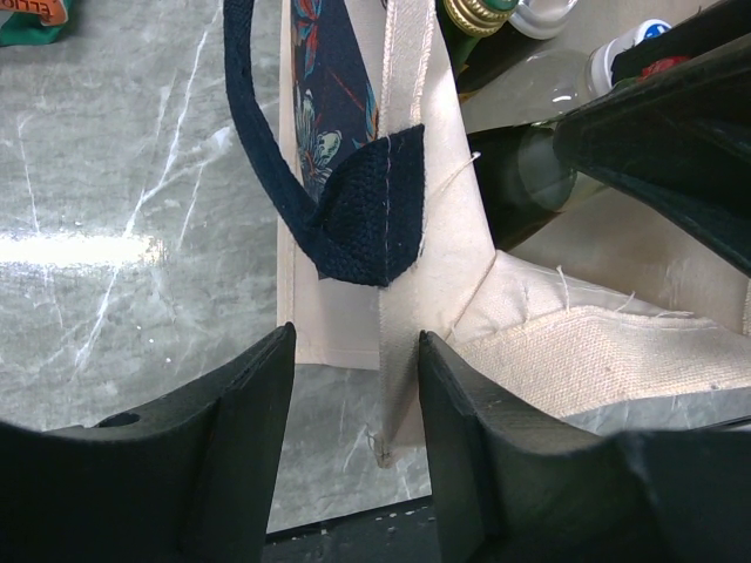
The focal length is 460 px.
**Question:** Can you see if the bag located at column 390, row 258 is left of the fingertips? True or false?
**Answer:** false

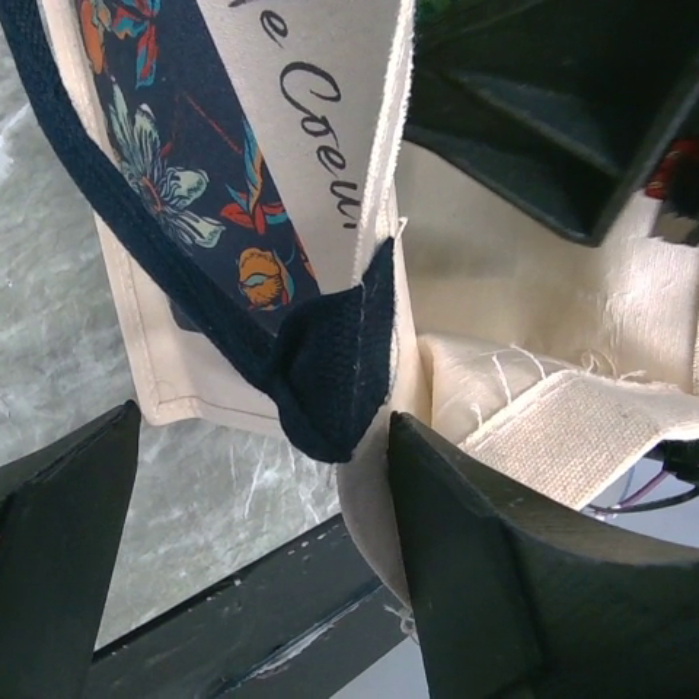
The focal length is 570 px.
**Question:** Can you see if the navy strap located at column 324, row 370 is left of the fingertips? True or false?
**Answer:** false

